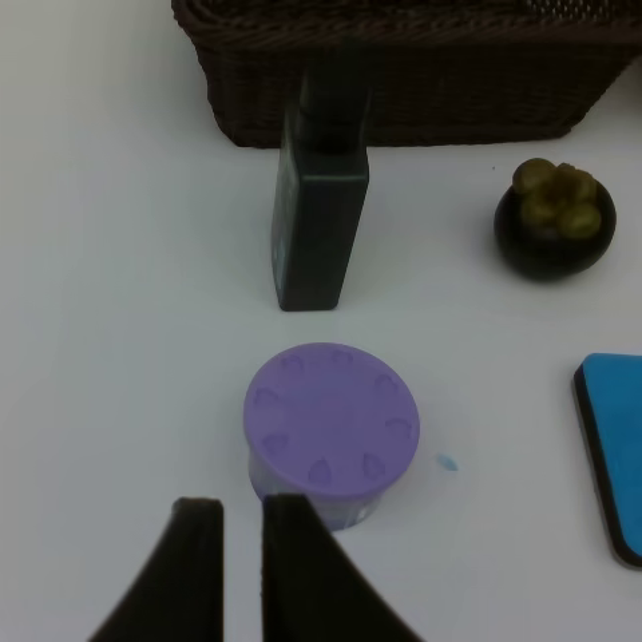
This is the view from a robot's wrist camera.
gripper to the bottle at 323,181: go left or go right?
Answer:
right
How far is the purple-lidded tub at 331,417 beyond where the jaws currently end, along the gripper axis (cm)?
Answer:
20.5
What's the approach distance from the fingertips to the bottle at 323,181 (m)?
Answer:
0.262
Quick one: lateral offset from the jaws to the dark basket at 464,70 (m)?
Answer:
right by 0.137
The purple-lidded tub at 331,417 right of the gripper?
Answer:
Yes
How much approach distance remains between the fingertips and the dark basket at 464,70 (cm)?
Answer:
38.1
